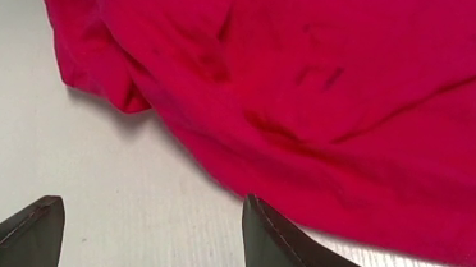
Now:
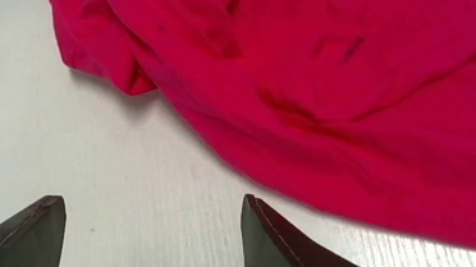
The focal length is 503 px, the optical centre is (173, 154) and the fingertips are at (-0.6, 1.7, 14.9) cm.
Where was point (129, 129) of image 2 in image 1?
[123, 146]
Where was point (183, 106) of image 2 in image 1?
[175, 125]
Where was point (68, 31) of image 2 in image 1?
[68, 52]
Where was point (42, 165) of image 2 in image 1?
[38, 177]
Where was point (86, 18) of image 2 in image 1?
[86, 41]
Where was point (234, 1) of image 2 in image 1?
[224, 31]
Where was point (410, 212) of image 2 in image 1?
[382, 228]
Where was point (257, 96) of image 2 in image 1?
[244, 118]
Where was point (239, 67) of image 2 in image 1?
[229, 90]
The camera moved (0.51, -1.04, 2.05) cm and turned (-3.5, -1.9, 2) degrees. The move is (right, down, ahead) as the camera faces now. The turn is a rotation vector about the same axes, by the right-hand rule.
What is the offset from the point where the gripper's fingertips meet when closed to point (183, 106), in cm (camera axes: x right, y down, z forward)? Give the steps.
In image 1: (175, 125)
Lens distortion: small, but there's too little parallax to triangulate reliably
Depth ≈ 30.7 cm
Right of the camera = (x - centre x) × depth / focal length = (183 - 173) × 30.7 / 503 = 0.6 cm
Down from the camera = (y - centre y) × depth / focal length = (106 - 154) × 30.7 / 503 = -2.9 cm
From the fingertips = (right, down, depth) - fingertips = (0.6, -2.9, 30.7) - (-0.6, 1.7, 14.9) = (1.2, -4.6, 15.8) cm
Is that point where the fingertips would close? no
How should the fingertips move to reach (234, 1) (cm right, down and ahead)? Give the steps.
In image 1: (224, 31)
Lens distortion: small
Without the rotation = (224, 31) rotated by (3.5, 1.9, -2) degrees = (237, -5)
Disparity in y = -5 - 1 = -6 px, too small to triangulate
Depth ≈ 31.4 cm
Right of the camera = (x - centre x) × depth / focal length = (234 - 173) × 31.4 / 503 = 3.8 cm
Down from the camera = (y - centre y) × depth / focal length = (1 - 154) × 31.4 / 503 = -9.6 cm
From the fingertips = (right, down, depth) - fingertips = (3.8, -9.6, 31.4) - (-0.6, 1.7, 14.9) = (4.4, -11.3, 16.5) cm
Is that point where the fingertips would close? no
